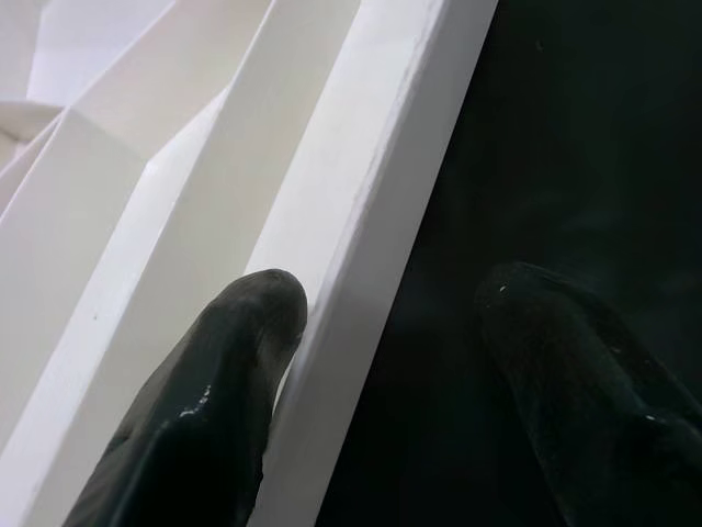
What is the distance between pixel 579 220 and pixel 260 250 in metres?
0.101

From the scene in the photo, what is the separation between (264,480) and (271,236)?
8.9 centimetres

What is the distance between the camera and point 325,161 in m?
0.159

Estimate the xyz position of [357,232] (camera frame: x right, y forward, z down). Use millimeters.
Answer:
(0, 102, -7)

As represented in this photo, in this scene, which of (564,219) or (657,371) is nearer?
(657,371)

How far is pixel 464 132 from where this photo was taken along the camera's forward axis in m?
0.136

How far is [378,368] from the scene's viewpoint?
12.3 cm

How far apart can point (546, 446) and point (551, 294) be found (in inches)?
1.00

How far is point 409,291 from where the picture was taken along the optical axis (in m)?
0.129

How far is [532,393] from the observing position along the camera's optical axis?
72 mm

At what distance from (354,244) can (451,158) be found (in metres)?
0.052

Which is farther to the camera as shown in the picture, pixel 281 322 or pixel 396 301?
pixel 396 301

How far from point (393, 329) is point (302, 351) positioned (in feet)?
0.127

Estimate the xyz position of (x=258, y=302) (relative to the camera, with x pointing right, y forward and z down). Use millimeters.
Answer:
(-18, 81, 7)

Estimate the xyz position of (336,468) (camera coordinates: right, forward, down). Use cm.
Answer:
(-0.5, 11.4, 5.3)

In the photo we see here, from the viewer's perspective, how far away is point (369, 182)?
106mm

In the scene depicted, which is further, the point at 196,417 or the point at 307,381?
the point at 307,381

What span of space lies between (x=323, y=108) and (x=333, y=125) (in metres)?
0.012

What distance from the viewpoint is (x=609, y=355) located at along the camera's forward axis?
2.46 inches

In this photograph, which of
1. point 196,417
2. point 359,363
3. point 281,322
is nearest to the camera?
point 196,417

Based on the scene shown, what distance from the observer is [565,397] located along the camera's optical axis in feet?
0.209

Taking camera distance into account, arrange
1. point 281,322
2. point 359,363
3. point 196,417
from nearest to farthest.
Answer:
point 196,417, point 281,322, point 359,363

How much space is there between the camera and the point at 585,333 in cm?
6.7
